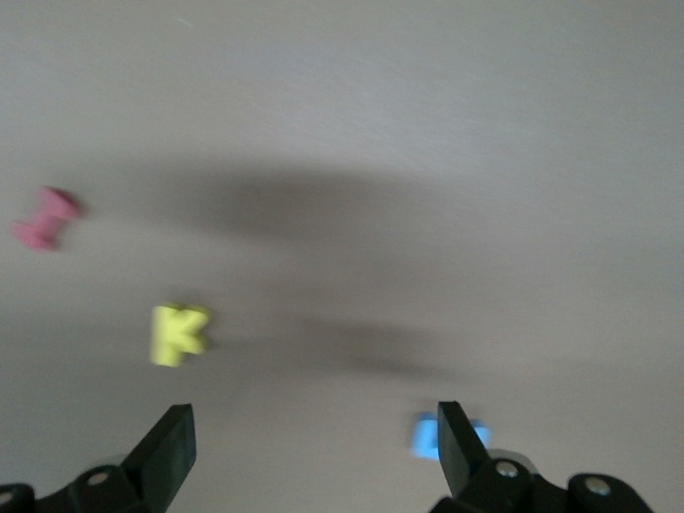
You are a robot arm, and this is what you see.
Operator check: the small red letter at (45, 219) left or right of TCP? Left.
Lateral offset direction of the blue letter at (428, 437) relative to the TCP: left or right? Right.
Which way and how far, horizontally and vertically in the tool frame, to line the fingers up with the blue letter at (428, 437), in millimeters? Right by 58 mm, down by 48 mm.
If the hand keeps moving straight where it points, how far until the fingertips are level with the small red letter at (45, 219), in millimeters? Approx. 57 mm.
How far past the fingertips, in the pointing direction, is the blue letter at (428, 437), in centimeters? Approx. 6.0 cm.
